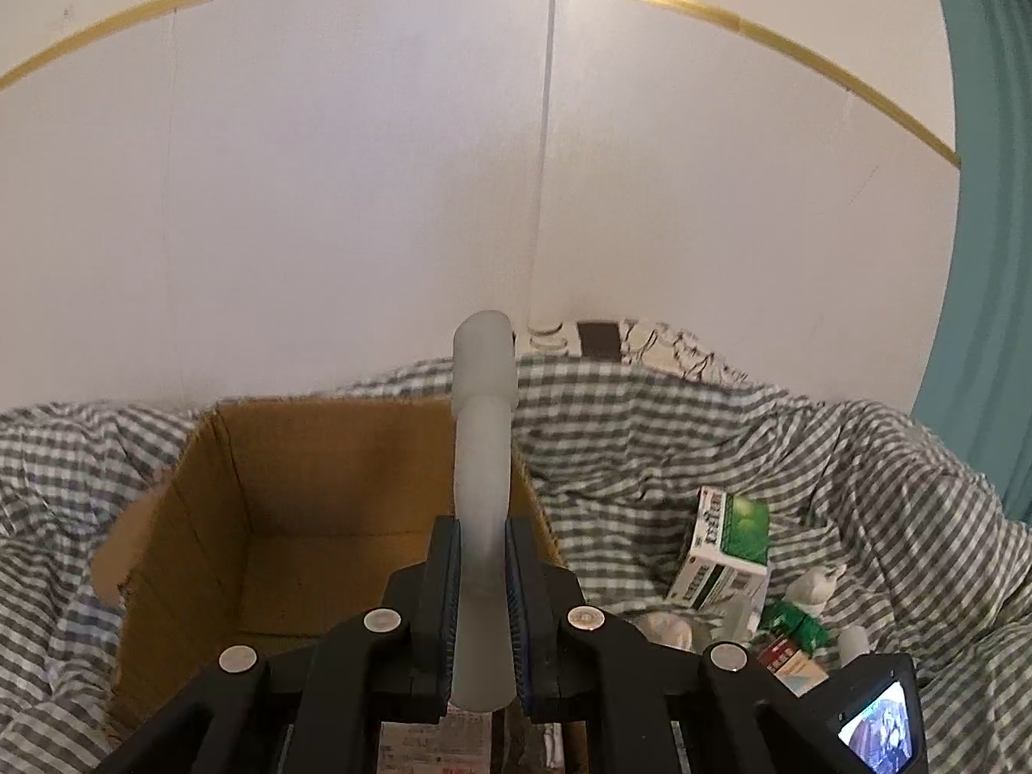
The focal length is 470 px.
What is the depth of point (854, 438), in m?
0.444
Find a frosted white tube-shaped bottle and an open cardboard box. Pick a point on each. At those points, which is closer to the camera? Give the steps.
Frosted white tube-shaped bottle: at (483, 422), depth ≈ 13.6 cm
Open cardboard box: at (313, 499), depth ≈ 36.9 cm
Compare the depths: 13.6 < 36.9
Closer: frosted white tube-shaped bottle
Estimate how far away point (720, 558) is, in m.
0.342
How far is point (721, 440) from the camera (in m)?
0.447
